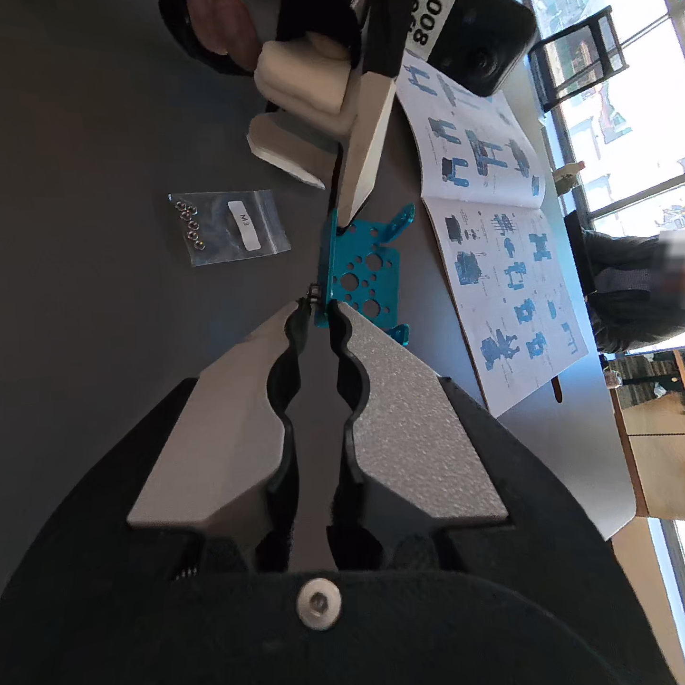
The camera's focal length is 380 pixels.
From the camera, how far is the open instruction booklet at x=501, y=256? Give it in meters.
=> 0.428 meters
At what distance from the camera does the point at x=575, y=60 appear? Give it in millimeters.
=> 2333 millimeters
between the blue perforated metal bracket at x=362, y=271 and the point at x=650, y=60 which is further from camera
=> the point at x=650, y=60
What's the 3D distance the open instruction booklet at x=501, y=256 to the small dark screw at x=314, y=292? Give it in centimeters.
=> 34.3 centimeters
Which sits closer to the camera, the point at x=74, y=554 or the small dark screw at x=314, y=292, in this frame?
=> the point at x=74, y=554
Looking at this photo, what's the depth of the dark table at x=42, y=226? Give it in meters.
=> 0.153 meters
